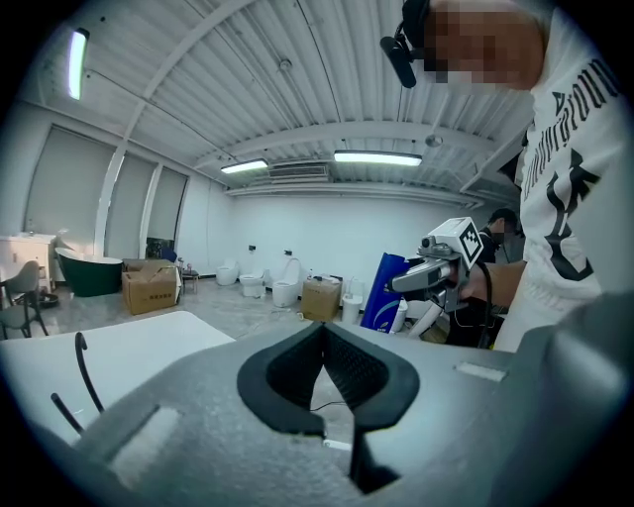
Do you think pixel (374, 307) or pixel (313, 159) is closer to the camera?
Pixel (374, 307).
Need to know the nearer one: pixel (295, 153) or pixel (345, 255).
Pixel (295, 153).
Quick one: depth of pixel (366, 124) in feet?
5.2 ft.
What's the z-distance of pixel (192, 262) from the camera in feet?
11.2 ft.
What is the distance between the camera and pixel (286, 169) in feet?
9.6 ft.
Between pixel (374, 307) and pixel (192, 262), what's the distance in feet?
15.7 ft.
